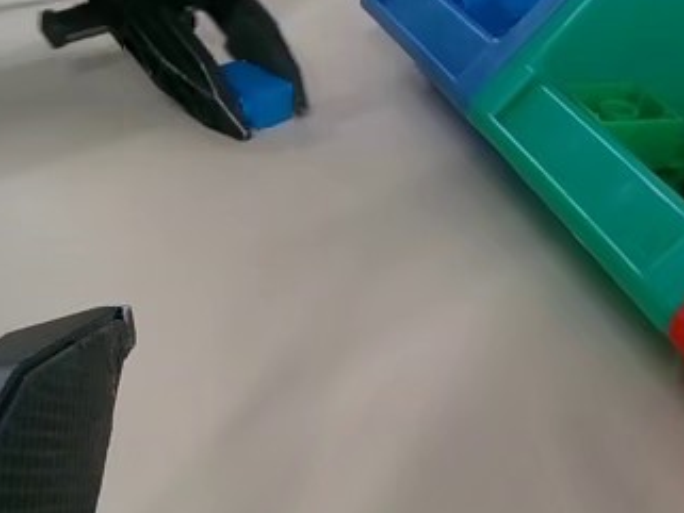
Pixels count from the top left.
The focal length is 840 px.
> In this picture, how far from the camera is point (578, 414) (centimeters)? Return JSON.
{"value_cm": 21}
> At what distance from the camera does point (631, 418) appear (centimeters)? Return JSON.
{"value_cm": 21}
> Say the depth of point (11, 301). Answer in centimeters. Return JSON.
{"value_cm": 23}
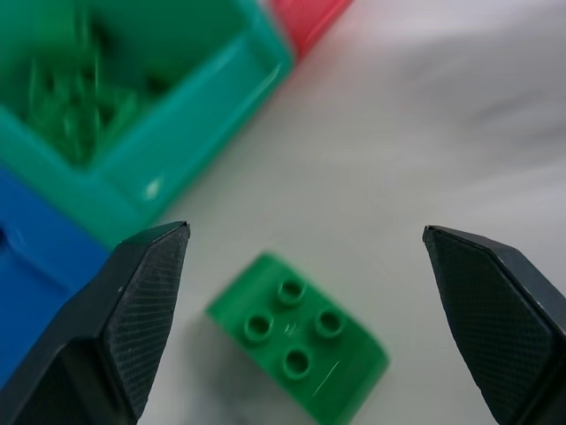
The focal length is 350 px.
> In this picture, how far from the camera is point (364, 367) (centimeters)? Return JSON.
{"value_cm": 11}
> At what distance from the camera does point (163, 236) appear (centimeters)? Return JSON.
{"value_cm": 8}
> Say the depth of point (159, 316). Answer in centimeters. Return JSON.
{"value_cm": 8}
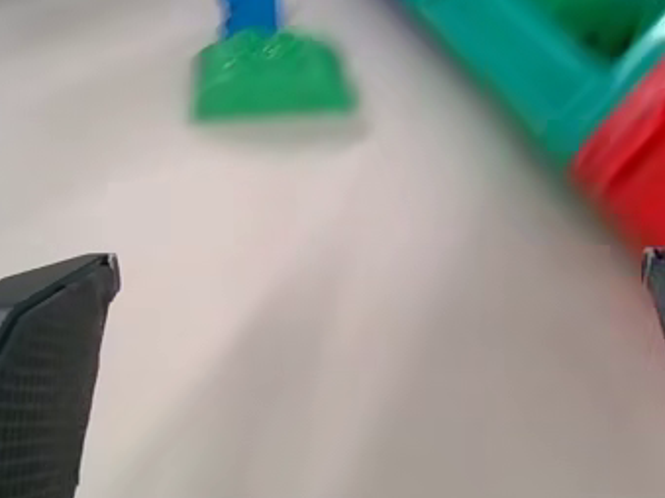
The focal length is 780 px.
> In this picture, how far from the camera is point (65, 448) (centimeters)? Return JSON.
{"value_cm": 8}
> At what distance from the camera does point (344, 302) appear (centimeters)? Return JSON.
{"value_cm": 21}
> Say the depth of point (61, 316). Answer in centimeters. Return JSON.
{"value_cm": 8}
